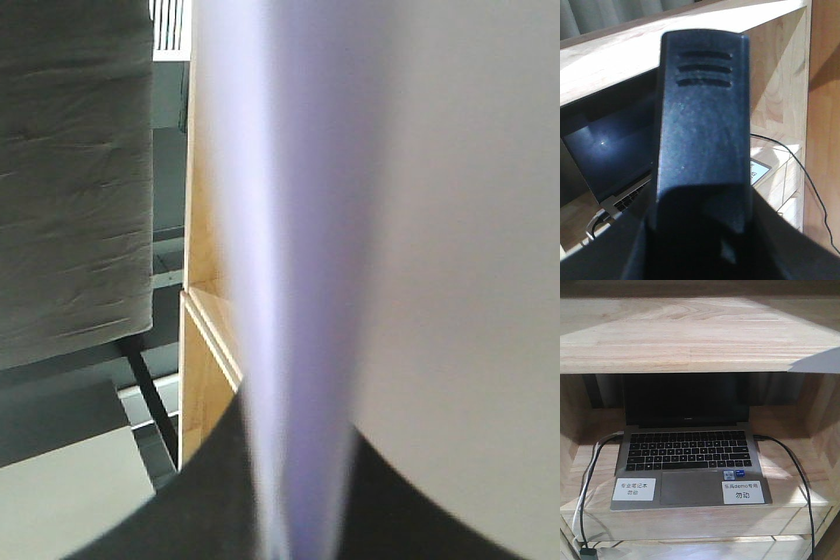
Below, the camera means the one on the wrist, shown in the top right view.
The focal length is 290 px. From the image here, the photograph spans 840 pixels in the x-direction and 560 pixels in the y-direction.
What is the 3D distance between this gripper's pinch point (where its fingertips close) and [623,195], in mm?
556

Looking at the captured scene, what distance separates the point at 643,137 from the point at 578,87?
38.2 centimetres

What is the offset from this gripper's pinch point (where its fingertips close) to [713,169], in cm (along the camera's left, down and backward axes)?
(-0.5, -1.6, 3.6)

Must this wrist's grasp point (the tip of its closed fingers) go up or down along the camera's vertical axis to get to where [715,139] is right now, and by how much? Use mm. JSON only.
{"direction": "up", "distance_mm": 25}

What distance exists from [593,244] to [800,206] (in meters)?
0.841

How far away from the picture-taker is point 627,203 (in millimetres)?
618

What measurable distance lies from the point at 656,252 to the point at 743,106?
0.049 m

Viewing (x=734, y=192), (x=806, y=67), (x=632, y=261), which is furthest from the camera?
(x=806, y=67)

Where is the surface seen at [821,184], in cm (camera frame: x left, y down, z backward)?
(-39.4, 14.5, -95.0)

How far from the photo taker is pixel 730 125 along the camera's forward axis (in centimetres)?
8.9

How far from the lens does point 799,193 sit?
2.679 ft

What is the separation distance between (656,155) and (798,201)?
31.70 inches

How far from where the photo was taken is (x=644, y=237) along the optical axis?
0.077 meters

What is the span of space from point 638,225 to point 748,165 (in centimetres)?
3.7

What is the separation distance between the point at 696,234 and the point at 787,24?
0.632 m

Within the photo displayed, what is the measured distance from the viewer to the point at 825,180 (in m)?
0.934

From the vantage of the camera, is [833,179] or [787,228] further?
[833,179]

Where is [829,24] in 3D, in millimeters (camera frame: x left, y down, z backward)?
(-316, -284, -696)

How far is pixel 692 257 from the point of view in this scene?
0.081 m

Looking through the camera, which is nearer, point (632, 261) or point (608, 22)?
point (632, 261)

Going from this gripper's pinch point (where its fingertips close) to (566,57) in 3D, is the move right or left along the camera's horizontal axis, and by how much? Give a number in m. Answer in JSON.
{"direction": "left", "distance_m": 0.191}

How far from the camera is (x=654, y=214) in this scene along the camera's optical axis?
83 mm

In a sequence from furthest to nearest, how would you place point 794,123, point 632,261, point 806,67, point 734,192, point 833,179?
point 833,179
point 794,123
point 806,67
point 734,192
point 632,261

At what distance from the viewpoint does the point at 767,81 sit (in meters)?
0.730

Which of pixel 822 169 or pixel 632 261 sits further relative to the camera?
pixel 822 169

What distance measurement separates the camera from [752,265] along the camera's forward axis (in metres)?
0.064

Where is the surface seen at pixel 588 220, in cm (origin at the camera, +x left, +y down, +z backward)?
(23.5, 16.9, -61.5)
